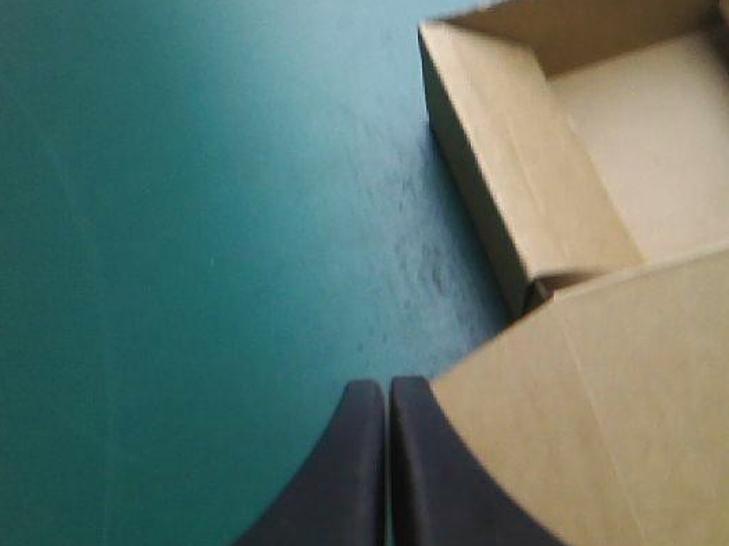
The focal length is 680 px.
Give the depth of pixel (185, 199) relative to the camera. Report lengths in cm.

50.4

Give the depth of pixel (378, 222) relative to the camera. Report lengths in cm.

48.3

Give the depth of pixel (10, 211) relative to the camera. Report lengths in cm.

51.5

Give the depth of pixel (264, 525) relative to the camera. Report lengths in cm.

7.6

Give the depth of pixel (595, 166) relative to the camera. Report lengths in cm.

46.3

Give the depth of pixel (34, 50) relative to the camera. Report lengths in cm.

57.2

